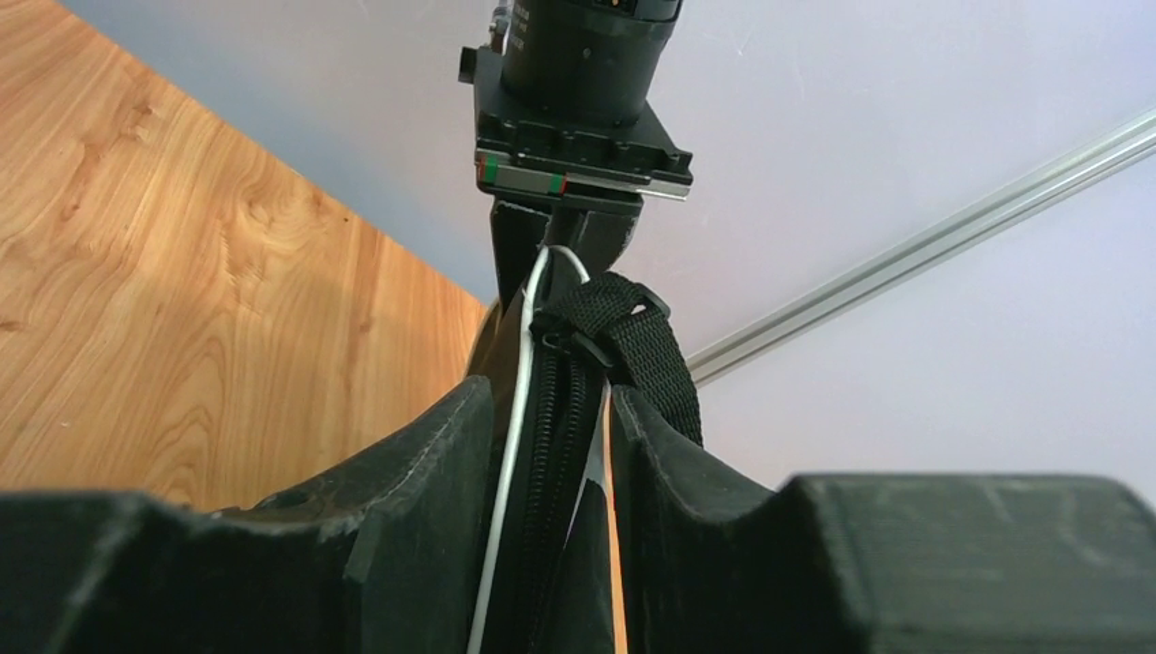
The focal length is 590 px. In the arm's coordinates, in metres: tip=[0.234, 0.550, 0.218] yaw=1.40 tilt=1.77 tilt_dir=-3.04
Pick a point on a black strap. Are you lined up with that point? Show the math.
Black strap: at (641, 341)
Spot straight below the gripper: (548, 394)
Offset right in the picture ≈ 0.004 m
Offset up in the picture ≈ 0.006 m
Picture right, in the arm's axes = (cos(yaw), sin(yaw)) = (cos(1.40), sin(1.40)) = (0.170, 0.985)
Picture up, in the arm's axes = (-sin(yaw), cos(yaw)) = (-0.985, 0.170)
Move = offset right × picture right + offset up × picture up = 0.004 × (0.170, 0.985) + 0.006 × (-0.985, 0.170) = (-0.005, 0.005) m
Target = tip + move = (0.234, 0.550) + (-0.005, 0.005) = (0.229, 0.555) m
Distance to move = √((-0.005)² + 0.005²) = 0.007 m
Lined up (within 0.02 m)? 0.007 < 0.02, so yes
